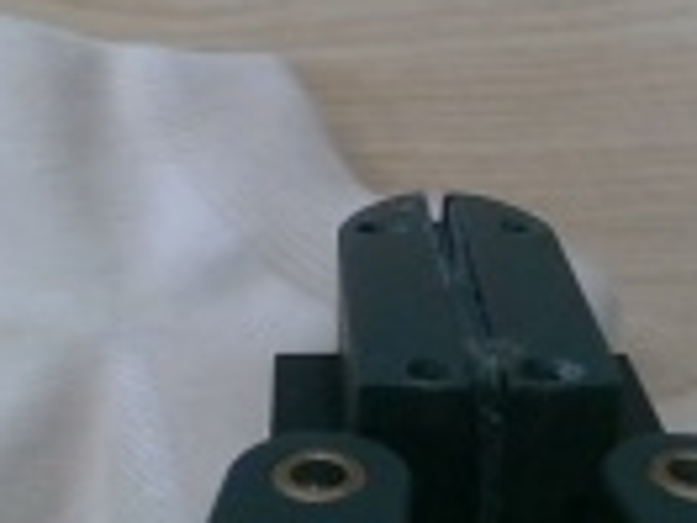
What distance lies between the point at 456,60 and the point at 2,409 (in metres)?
0.07

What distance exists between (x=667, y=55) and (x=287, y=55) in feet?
0.17

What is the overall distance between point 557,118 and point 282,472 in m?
0.09

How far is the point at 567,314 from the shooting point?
0.09m

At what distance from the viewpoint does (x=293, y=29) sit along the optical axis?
167mm

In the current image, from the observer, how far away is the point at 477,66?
155 mm

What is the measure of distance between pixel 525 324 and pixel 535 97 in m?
0.07

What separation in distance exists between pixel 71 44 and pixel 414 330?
0.10 metres

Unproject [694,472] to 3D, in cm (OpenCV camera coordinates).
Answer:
(2.2, 1.4, 7.4)

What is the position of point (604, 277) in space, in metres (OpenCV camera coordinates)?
(0.030, 0.002, 0.133)

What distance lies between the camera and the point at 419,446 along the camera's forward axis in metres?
0.08

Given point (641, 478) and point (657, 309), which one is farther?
point (657, 309)

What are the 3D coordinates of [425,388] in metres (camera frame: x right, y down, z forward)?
(0.005, 0.009, 0.078)

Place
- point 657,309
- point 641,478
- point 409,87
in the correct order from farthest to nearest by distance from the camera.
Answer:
point 409,87 → point 657,309 → point 641,478

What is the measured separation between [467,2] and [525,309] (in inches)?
3.32

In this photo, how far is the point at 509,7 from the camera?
0.16m

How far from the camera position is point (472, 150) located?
5.83 inches

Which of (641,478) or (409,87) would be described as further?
(409,87)

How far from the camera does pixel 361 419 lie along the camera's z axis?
0.258 ft

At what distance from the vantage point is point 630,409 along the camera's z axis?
0.276 ft

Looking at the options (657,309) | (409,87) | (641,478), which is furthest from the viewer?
(409,87)

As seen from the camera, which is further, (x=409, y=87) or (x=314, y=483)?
(x=409, y=87)

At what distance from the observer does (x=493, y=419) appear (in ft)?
0.26
